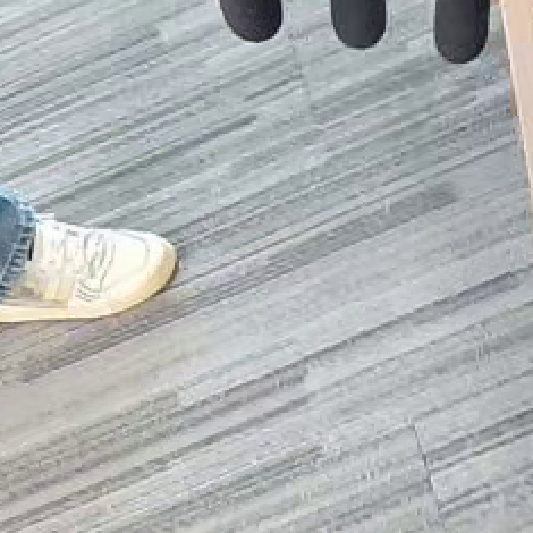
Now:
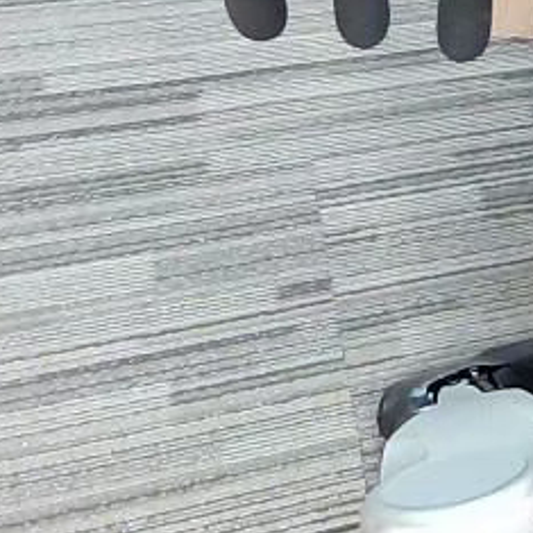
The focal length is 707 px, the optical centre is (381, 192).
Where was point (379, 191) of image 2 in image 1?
[485, 442]
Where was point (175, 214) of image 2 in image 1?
[300, 507]
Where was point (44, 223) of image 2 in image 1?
out of view
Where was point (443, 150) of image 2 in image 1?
out of view
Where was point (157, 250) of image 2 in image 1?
out of view
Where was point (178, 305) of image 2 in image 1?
out of view
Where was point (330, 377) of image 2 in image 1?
out of view
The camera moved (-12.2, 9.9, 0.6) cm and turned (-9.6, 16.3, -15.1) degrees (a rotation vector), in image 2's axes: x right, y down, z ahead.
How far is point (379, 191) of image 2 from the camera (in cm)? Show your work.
Match in image 1: (485, 442)
Lens distortion: small
Corrected for the turn = (485, 442) rotated by (9.6, -16.3, 15.1) degrees = (233, 309)
Parallax in x = 233 − 379 = -146 px
Pixels from centre = 233 − 381 = -148 px
Depth = (focal length × move right − pixels from centre × move ahead) / parallax = (707 × (-12.2) − (-148) × 0.6) / (-146) = (-8625.4 − (-88.8)) / (-146) = -8536.6 / (-146) = 58.5 cm
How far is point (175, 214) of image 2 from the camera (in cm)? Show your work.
Match in image 1: (300, 507)
Lens distortion: small
Corrected for the turn = (300, 507) rotated by (9.6, -16.3, 15.1) degrees = (27, 337)
Parallax in x = 27 − 175 = -148 px
Pixels from centre = 27 − 381 = -354 px
Depth = (focal length × move right − pixels from centre × move ahead) / parallax = (707 × (-12.2) − (-354) × 0.6) / (-148) = (-8625.4 − (-212.4)) / (-148) = -8413 / (-148) = 56.8 cm
